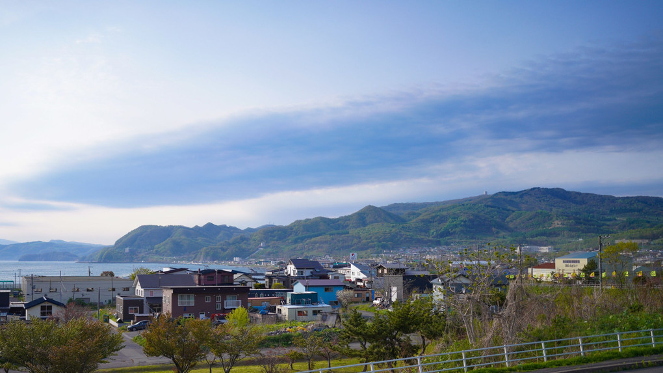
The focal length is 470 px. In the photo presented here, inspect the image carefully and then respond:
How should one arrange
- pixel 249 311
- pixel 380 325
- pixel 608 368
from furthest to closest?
1. pixel 249 311
2. pixel 380 325
3. pixel 608 368

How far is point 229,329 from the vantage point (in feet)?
84.5

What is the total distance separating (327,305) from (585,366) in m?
35.4

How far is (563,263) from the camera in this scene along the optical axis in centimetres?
6900

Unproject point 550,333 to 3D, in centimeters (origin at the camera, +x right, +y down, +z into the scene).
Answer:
(773, 519, 1650)

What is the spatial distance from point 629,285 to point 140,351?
30370mm

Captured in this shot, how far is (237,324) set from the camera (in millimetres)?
32812

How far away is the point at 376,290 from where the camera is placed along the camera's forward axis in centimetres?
5809

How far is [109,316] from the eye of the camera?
1778 inches

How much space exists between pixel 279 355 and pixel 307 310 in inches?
666

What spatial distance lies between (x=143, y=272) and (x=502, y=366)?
246 ft

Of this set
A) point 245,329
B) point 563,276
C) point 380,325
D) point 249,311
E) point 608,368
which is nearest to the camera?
point 608,368

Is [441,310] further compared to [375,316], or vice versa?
[441,310]

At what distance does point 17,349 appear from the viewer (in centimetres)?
2072

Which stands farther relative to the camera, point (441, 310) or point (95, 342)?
point (441, 310)

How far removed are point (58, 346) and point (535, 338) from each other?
64.9ft

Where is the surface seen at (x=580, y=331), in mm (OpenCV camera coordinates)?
(9190, 5344, 17203)

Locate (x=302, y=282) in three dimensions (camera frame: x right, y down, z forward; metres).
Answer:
(-3.54, 11.69, 57.09)

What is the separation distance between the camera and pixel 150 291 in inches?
1972

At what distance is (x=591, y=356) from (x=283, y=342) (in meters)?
23.7

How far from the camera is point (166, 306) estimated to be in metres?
41.5

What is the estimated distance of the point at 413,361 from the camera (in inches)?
748

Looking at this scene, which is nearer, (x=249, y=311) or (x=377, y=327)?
(x=377, y=327)
